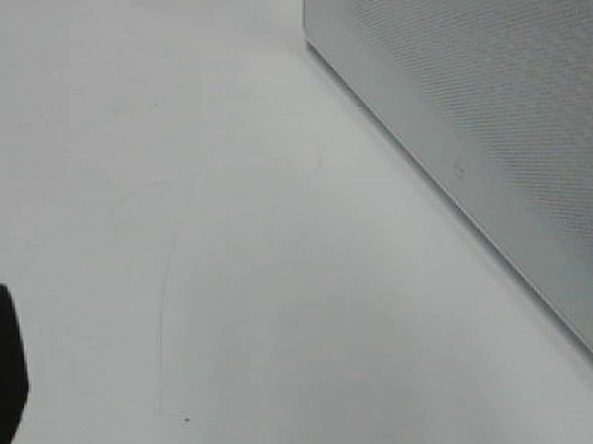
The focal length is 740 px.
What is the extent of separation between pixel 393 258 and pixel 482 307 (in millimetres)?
57

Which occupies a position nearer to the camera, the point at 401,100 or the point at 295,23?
the point at 401,100

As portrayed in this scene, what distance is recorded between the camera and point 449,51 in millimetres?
396

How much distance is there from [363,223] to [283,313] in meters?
0.078

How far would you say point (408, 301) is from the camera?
42.0 cm

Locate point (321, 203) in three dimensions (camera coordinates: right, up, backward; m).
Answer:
(0.015, 0.011, -0.462)

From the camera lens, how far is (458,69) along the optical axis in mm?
395

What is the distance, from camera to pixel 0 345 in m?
0.117

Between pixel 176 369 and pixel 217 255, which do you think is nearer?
pixel 176 369

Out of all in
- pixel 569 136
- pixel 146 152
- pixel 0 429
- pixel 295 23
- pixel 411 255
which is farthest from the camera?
pixel 295 23

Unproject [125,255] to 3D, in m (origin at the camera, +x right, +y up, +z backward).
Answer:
(-0.099, -0.019, -0.440)

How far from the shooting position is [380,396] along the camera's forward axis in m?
0.387

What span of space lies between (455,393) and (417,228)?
10.5cm

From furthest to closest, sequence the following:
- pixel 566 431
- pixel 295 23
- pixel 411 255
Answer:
pixel 295 23 > pixel 411 255 > pixel 566 431

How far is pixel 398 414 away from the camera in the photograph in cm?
38.1

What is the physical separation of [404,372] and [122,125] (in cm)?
25.1

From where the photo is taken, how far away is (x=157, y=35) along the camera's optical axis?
1.845 ft

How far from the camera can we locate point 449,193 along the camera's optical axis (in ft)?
1.498

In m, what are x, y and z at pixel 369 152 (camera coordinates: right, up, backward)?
(0.048, 0.046, -0.488)

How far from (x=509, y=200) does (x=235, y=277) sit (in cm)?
16.0

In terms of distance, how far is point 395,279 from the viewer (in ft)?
1.406

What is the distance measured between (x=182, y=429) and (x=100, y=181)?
174 mm
